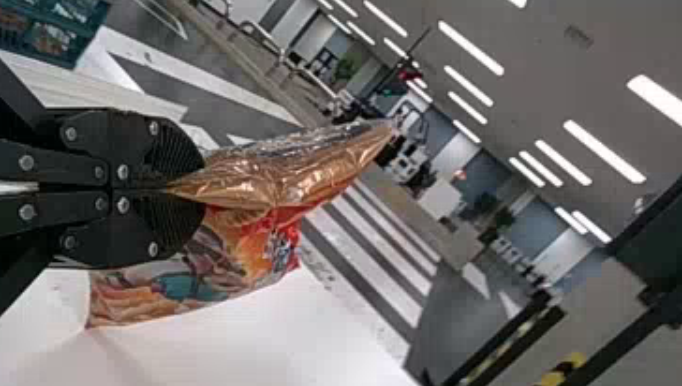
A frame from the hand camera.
- the spot at (593, 118) further from lens than the spot at (538, 231)
- no
- the spot at (248, 74) further from lens than the spot at (162, 72)
- yes
- the spot at (602, 15) further from lens than the spot at (675, 257)
- yes
